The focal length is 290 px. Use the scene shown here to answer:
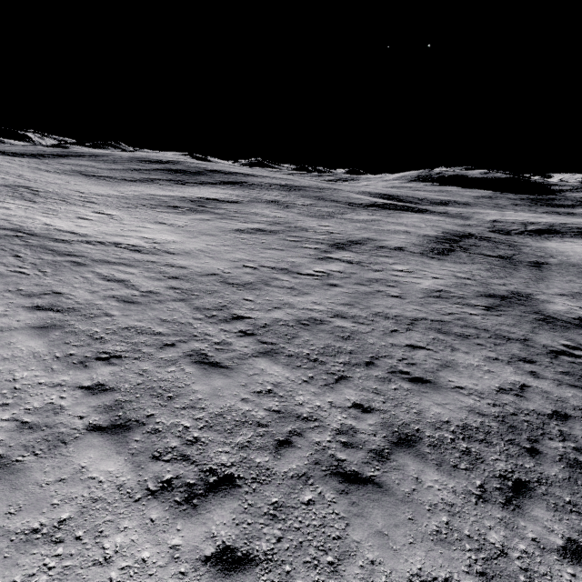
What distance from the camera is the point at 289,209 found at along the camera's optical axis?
38.2 m

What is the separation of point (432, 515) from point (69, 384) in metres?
7.36

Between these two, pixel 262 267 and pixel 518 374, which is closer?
pixel 518 374

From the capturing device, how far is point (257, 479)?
5020mm

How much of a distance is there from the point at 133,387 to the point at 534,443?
9.36m

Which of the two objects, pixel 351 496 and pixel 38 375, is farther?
pixel 38 375

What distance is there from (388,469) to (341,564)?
1.99m

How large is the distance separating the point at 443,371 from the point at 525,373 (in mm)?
3119

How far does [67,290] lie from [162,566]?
8.85 metres

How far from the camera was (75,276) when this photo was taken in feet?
34.9

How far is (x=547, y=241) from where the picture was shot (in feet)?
119

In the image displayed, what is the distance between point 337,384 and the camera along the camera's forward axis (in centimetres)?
777

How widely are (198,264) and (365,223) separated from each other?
24120 mm

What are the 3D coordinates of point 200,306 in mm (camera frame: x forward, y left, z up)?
(10383, 3228, -568)

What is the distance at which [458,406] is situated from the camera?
7.69 metres

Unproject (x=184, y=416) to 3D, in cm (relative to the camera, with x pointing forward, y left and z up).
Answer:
(587, 216, -254)

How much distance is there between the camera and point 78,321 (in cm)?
807

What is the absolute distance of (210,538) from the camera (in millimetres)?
4121

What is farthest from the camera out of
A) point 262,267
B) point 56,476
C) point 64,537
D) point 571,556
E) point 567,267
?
point 567,267

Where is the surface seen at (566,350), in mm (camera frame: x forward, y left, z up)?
(11539, -10908, -2362)

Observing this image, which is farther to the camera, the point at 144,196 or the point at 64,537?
the point at 144,196

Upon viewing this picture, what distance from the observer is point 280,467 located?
530cm

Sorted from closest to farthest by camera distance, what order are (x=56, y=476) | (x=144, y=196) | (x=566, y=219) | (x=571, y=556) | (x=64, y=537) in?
(x=64, y=537) < (x=56, y=476) < (x=571, y=556) < (x=144, y=196) < (x=566, y=219)
